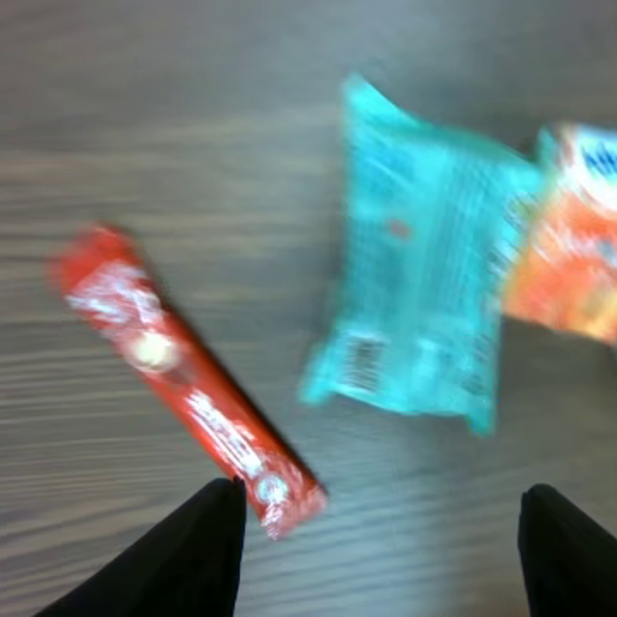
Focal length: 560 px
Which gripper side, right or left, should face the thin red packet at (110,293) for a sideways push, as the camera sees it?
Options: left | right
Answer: left
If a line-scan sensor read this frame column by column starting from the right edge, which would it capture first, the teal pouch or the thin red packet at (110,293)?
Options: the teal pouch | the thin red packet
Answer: the teal pouch
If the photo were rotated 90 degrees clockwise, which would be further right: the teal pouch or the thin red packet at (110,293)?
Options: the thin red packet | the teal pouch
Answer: the teal pouch
